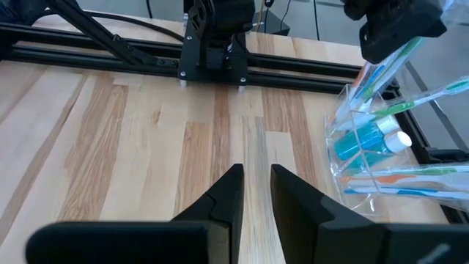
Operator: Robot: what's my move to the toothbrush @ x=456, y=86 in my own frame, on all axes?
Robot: That's 26.0 cm to the right, 0.7 cm up and 19.4 cm forward.
